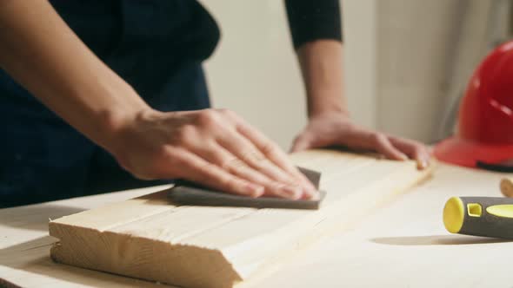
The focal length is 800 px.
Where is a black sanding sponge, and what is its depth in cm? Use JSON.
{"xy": [235, 200], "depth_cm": 63.3}
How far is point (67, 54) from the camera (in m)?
0.662
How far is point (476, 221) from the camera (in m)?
0.592
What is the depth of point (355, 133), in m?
0.932
